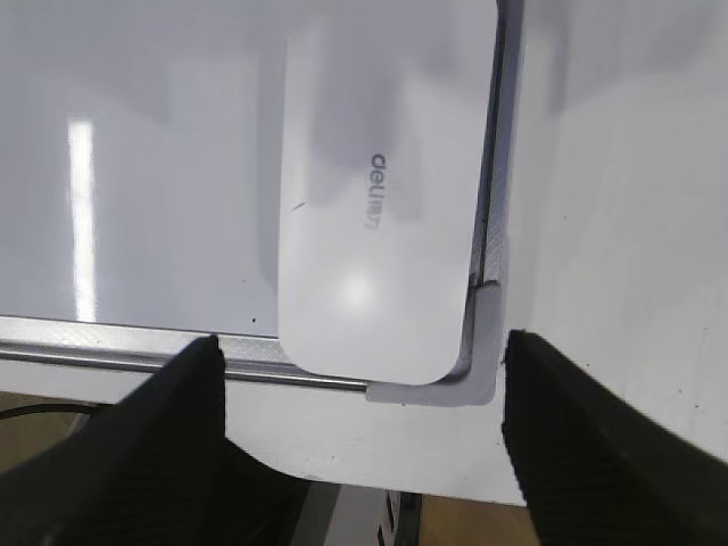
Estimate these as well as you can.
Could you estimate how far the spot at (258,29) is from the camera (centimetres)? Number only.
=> 21.6
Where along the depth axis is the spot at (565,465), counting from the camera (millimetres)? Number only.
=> 90
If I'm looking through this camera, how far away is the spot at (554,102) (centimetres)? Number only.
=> 21.2
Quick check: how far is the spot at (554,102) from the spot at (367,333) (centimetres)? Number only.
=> 11.2
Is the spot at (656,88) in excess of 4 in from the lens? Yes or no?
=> yes
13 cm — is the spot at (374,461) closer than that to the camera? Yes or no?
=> no
